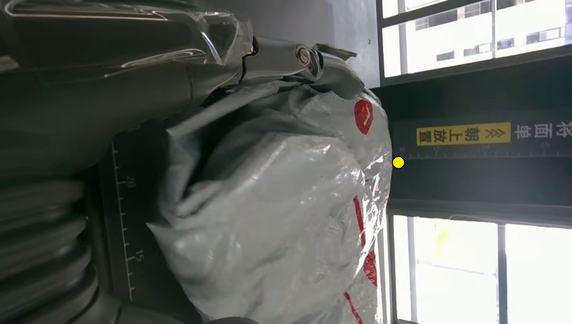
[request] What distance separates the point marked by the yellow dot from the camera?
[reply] 0.360 metres.
